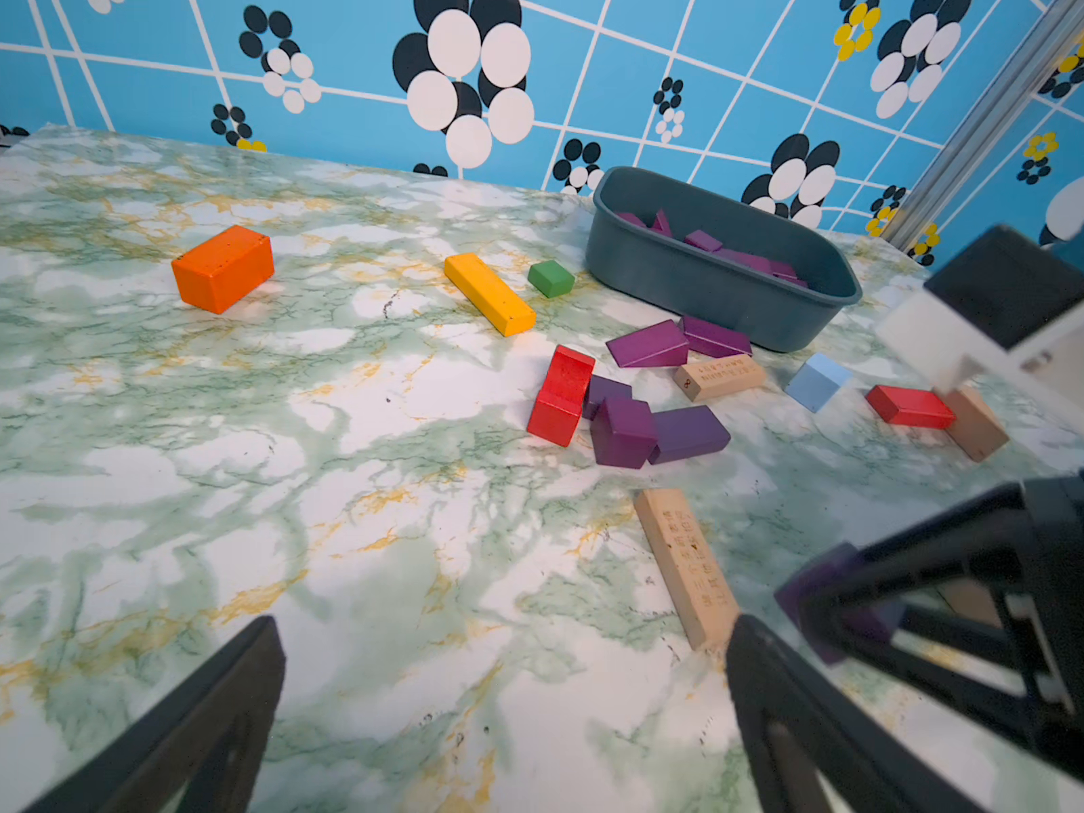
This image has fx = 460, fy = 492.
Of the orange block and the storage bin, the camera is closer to the orange block.
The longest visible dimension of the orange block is 7 cm.
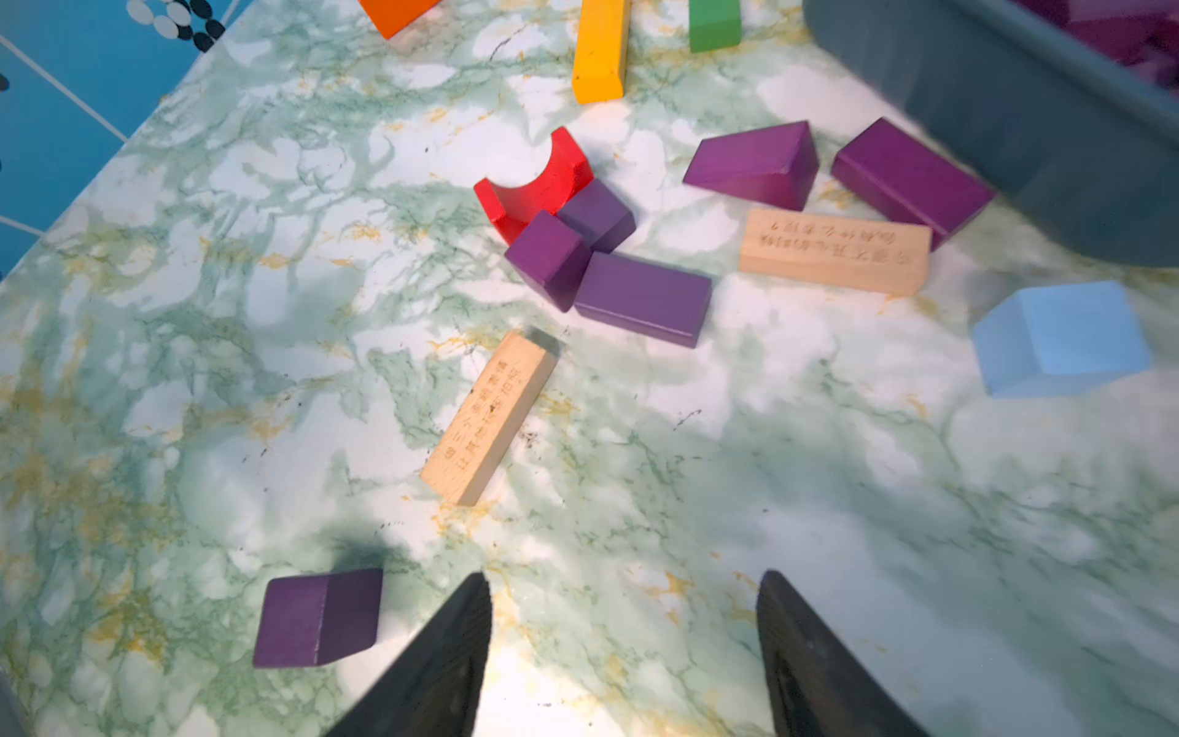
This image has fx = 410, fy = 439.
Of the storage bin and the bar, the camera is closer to the storage bin.
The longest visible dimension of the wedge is 6 cm.
